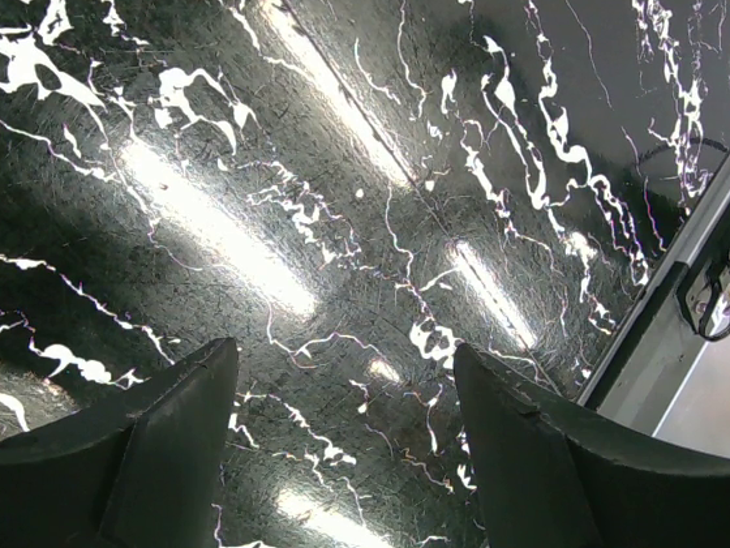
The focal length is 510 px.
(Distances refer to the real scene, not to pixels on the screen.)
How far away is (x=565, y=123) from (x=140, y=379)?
31.3cm

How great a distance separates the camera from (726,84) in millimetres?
480

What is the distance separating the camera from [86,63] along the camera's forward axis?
18.9 cm

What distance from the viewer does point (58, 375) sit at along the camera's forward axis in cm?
20.2

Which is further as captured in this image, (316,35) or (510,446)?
(316,35)

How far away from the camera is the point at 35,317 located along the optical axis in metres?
0.194

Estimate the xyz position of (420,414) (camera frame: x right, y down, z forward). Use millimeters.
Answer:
(36, 92, 331)

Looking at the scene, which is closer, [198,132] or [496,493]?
[496,493]

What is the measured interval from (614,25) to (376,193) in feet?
0.771

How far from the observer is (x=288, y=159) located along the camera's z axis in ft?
0.799

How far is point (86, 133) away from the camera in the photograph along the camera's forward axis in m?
0.193

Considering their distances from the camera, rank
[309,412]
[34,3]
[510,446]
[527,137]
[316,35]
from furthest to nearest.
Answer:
[527,137] → [309,412] → [316,35] → [34,3] → [510,446]

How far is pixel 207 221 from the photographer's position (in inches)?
8.93

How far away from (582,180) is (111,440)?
37.8 centimetres

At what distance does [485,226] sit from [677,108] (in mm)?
243

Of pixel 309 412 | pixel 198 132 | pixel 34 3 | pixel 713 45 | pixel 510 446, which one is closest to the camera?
pixel 510 446

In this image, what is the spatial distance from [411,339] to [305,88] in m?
0.157

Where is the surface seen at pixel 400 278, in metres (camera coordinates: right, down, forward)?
(0.021, 0.003, 0.299)

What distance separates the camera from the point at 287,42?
0.232 meters

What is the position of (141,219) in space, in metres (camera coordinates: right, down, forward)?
(-0.093, -0.023, 0.210)

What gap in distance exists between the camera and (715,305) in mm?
542

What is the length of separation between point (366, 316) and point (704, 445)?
582 mm
